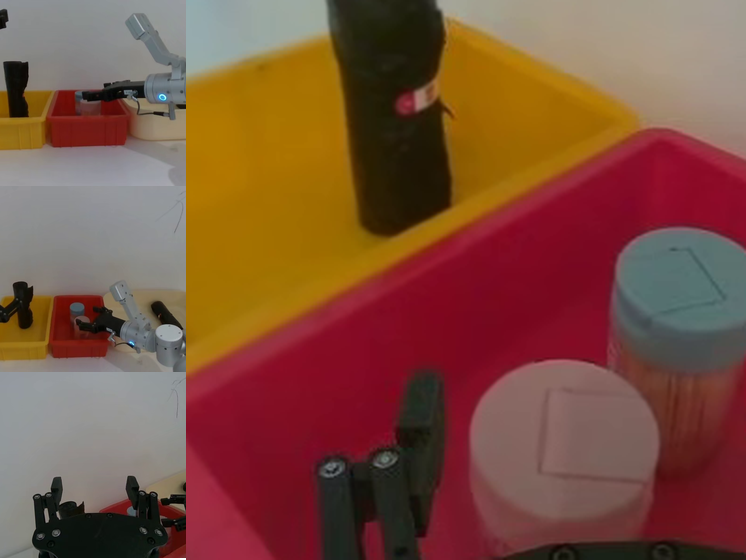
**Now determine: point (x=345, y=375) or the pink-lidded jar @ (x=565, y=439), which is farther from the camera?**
point (x=345, y=375)

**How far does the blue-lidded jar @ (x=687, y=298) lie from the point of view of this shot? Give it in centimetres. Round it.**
The camera is 23 cm from the blue-lidded jar @ (x=687, y=298).

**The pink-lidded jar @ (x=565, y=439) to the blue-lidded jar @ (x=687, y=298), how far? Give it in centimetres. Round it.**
6 cm

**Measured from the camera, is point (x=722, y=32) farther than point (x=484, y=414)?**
Yep.

